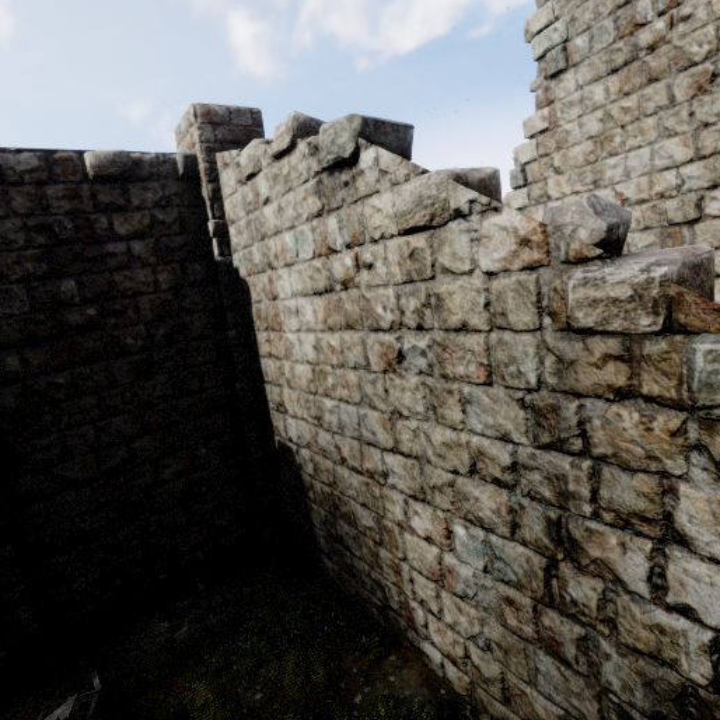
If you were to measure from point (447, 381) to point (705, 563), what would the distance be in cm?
224

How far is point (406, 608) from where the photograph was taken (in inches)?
226

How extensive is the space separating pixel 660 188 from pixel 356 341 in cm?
532

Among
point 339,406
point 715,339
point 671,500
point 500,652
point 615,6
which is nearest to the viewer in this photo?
point 715,339

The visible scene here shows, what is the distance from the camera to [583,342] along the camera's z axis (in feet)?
10.2

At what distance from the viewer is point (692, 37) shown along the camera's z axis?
19.0ft

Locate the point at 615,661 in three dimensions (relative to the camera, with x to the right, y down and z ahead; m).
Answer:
(1.95, 2.29, 3.46)

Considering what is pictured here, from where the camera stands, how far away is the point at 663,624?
310 centimetres

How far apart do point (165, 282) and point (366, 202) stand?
15.7ft

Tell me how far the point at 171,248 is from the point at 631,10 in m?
8.19

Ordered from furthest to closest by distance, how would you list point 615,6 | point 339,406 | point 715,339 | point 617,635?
point 615,6 → point 339,406 → point 617,635 → point 715,339

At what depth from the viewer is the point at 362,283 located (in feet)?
16.5

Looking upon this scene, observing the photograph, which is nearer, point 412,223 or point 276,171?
point 412,223

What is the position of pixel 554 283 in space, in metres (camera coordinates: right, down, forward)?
(1.40, -0.56, 3.19)

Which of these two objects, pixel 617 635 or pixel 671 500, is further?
pixel 617 635

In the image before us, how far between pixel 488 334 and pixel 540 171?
6.26m

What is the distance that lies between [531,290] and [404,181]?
5.52 feet

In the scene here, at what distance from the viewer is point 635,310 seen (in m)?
2.73

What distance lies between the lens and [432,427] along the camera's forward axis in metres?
4.58

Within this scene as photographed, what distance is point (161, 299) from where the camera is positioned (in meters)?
7.92

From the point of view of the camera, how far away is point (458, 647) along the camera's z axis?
500 centimetres

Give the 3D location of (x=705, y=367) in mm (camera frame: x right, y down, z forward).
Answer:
(1937, 38, 2478)

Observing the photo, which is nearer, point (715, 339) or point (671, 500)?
point (715, 339)
